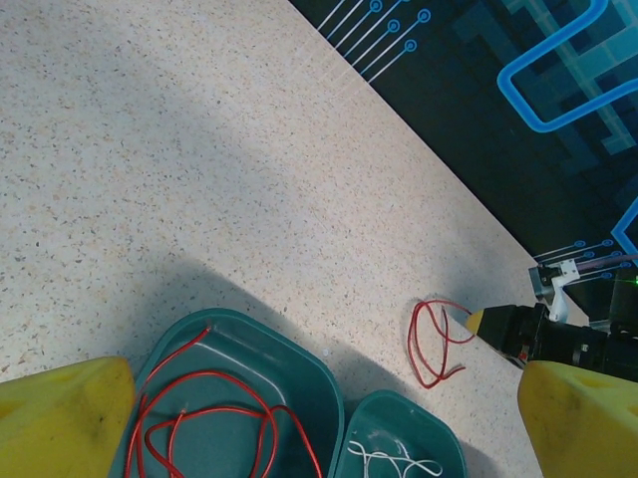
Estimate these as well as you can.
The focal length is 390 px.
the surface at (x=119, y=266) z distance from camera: 0.307 metres.
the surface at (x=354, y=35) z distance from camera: 0.569 metres.
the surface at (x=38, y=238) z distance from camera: 0.279 metres.
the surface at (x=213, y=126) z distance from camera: 0.406 metres.
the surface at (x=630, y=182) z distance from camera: 0.613 metres.
